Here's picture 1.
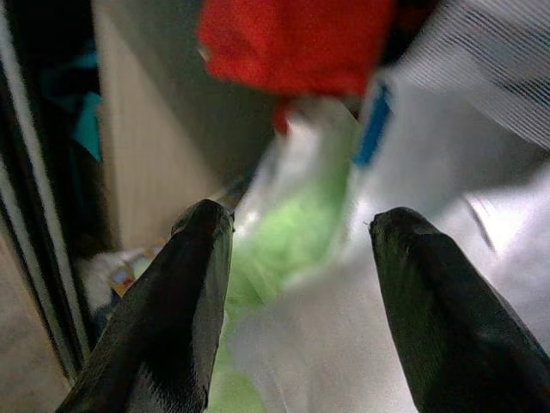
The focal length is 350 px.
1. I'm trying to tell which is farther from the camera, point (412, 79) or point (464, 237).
point (412, 79)
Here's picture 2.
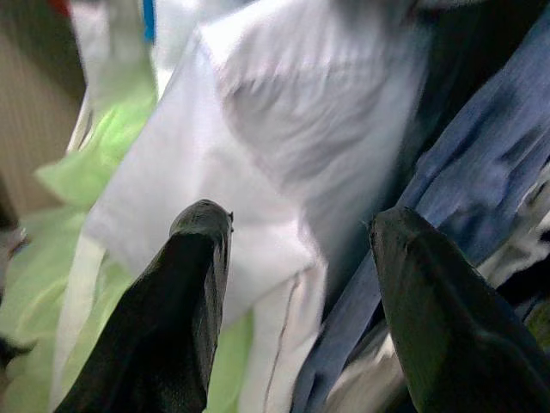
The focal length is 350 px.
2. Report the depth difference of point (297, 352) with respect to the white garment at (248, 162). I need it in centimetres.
8.8 centimetres
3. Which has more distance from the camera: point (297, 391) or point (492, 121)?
point (297, 391)
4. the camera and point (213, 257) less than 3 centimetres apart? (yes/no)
no
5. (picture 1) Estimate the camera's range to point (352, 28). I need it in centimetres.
12.2 centimetres
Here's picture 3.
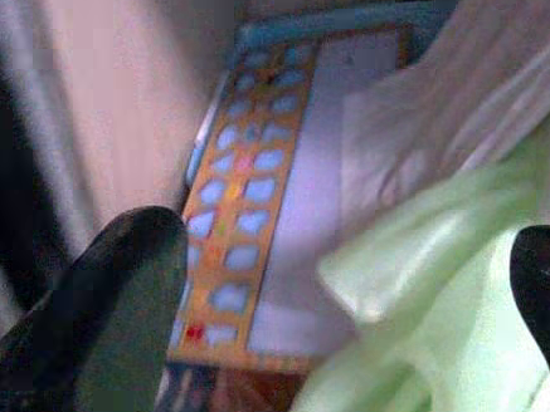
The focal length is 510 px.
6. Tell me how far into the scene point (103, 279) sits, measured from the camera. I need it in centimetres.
7.3 centimetres
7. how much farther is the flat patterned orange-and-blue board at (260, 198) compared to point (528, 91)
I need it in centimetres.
18.1 centimetres
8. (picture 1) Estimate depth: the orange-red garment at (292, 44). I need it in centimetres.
11.8 centimetres
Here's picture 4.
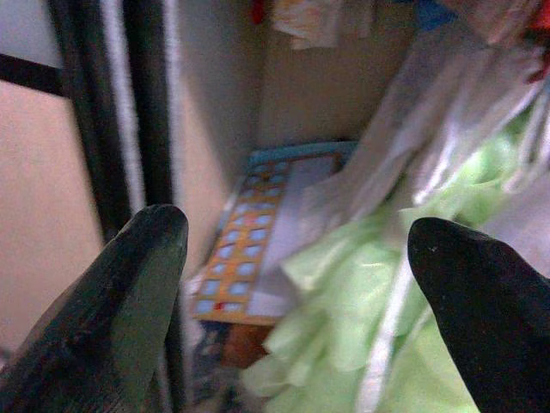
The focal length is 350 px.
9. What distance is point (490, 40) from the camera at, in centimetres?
22.4 centimetres
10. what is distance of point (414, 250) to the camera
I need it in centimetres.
9.9 centimetres
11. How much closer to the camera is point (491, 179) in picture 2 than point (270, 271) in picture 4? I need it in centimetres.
38.3 centimetres
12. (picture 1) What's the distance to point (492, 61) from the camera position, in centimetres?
11.3 centimetres
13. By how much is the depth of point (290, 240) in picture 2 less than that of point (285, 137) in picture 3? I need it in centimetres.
25.5 centimetres
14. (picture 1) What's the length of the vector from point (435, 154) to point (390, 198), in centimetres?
3.1 centimetres
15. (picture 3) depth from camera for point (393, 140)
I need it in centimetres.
42.1 centimetres
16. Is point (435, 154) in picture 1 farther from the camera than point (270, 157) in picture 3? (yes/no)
no
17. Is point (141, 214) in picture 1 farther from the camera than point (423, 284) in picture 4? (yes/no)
yes
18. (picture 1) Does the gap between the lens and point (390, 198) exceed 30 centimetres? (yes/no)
no
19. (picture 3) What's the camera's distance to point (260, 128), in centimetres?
48.3 centimetres
